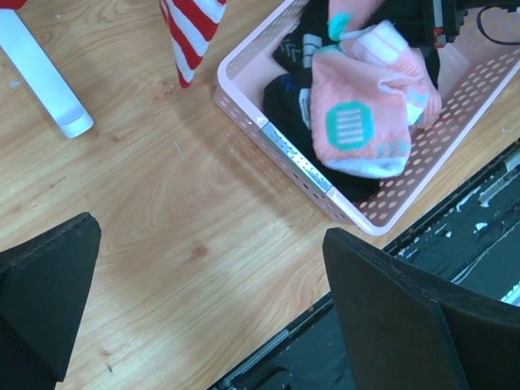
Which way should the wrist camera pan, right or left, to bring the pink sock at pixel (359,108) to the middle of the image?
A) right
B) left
A)
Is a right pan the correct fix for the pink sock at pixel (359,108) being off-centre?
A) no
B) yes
B)
